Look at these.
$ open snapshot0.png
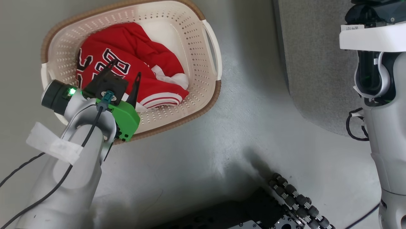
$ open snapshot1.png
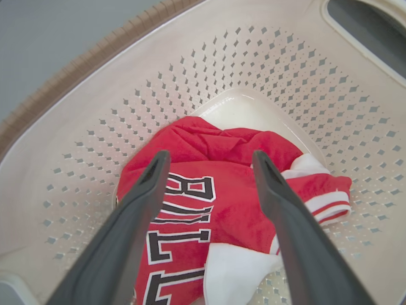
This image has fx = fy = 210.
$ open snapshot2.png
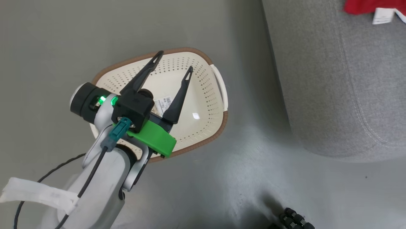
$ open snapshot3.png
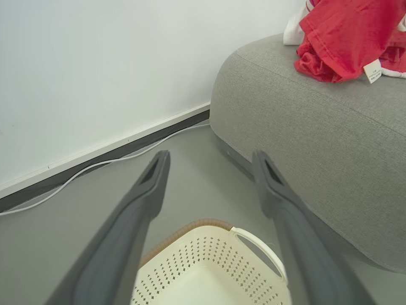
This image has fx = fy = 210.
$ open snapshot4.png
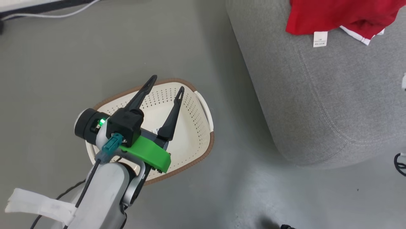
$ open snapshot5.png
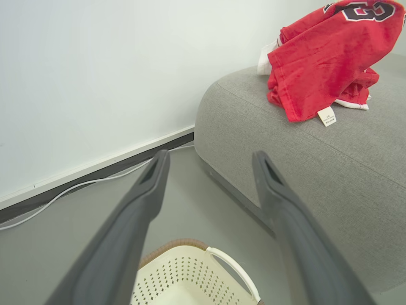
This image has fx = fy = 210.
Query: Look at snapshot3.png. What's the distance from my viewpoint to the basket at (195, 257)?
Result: Roughly 15.2 inches.
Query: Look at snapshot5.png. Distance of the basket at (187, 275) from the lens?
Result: About 15.6 inches.
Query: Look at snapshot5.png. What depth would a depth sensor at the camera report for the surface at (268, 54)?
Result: About 15.3 inches from the camera.
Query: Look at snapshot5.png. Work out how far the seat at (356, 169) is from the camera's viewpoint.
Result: 12.0 inches, roughly.
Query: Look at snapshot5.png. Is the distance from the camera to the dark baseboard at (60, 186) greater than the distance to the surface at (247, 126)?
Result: yes
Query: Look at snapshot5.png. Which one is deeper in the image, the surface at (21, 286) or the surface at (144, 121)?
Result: That's the surface at (144, 121).
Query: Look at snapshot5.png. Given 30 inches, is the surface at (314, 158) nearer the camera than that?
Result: yes
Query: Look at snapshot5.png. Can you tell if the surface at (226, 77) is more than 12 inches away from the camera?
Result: yes
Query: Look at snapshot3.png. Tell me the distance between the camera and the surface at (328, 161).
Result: 13.0 inches or so.
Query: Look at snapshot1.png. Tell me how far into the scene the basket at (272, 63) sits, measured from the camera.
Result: Roughly 8.6 inches from the viewpoint.
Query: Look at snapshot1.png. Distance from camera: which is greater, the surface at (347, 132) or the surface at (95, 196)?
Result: It's the surface at (347, 132).
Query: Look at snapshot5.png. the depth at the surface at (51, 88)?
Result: Depth: 15.7 inches.
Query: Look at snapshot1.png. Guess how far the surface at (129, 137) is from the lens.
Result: The surface at (129, 137) sits about 7.7 inches away.
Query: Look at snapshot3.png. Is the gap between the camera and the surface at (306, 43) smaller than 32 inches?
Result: yes
